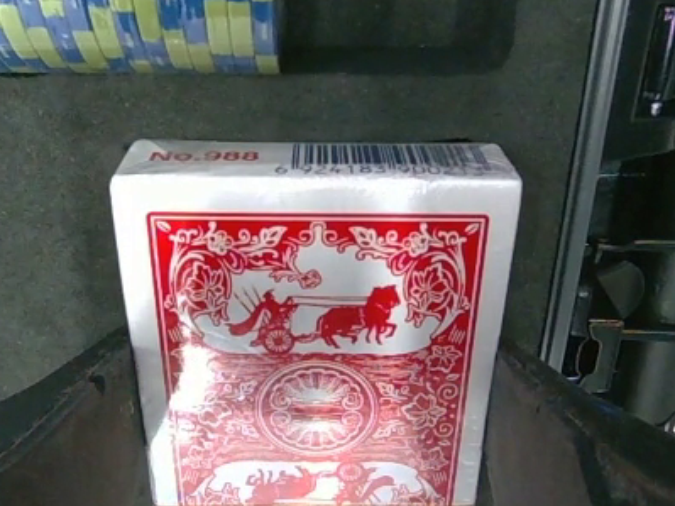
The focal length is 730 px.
Q: What's the camera depth reading for the surface at (504, 136)?
1) 3.3 in 2) 7.6 in 3) 5.1 in
A: 3) 5.1 in
Q: Which of the two, the surface at (356, 493) or the surface at (234, 261), is further from the camera?
1) the surface at (356, 493) 2) the surface at (234, 261)
A: 1) the surface at (356, 493)
Q: If I'm looking through this camera, how far away is the surface at (423, 354)?
1) 2.7 in 2) 5.1 in
A: 2) 5.1 in
Q: So how far away from us is the surface at (425, 261) in this picture?
1) 4.8 in 2) 9.9 in
A: 1) 4.8 in
Q: Find the distance between the surface at (31, 214) and the camera.
1) 2.4 in 2) 0.5 in 3) 1.1 in 4) 5.3 in
A: 4) 5.3 in
Q: How far off is the surface at (484, 440) from whoever took this picture?
1) 5.4 in 2) 2.5 in
A: 1) 5.4 in
